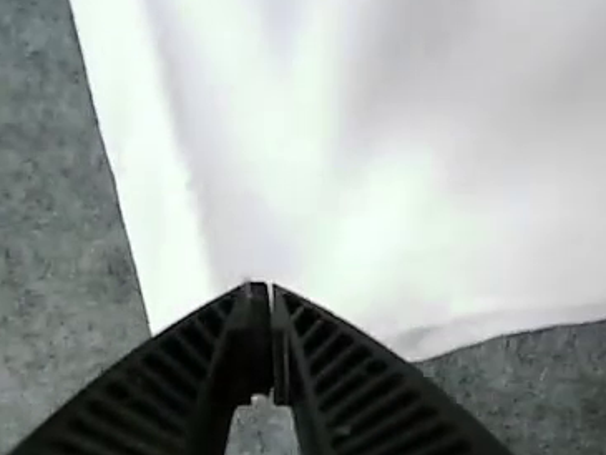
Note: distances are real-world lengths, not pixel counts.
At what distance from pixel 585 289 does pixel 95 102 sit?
12.6cm

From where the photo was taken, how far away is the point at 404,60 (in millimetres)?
170

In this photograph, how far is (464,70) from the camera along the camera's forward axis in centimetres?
17.1

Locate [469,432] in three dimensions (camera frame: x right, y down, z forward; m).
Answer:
(0.020, 0.025, 0.094)

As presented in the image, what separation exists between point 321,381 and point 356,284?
8.2 cm

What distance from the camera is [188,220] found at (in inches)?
7.16

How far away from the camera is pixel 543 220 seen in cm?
18.2

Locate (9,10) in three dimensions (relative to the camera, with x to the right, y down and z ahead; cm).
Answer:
(-6.6, -4.9, 16.8)

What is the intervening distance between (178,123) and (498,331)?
9.4cm

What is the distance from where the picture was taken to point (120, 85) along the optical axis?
17.2cm

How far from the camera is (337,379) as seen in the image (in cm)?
10.6

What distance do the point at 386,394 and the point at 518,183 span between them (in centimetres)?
9.3

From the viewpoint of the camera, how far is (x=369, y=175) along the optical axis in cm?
17.8

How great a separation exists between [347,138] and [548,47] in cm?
5.0

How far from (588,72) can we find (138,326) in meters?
0.124

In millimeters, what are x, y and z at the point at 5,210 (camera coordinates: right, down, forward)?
(-72, -4, 182)

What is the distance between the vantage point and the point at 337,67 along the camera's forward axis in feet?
0.560

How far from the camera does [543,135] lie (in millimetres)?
175
